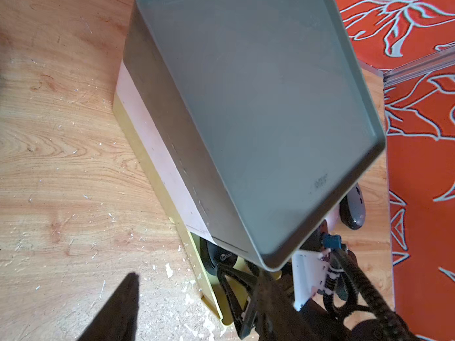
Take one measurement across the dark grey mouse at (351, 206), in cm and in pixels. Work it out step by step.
Actual span ≈ 6.0 cm
Edges: (339, 210), (364, 204)
Apparent span = √((364 − 339)² + (210 − 204)²) = 26 px
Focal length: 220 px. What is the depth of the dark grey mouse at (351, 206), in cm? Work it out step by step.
Depth = focal length × actual span / apparent span = 220 × 6.0 / 26 = 50.8 cm
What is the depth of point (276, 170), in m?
0.171
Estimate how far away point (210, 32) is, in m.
0.158
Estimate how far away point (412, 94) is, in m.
0.663
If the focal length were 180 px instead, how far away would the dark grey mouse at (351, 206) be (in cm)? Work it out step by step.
Depth = focal length × actual span / apparent span = 180 × 6.0 / 26 = 41.5 cm
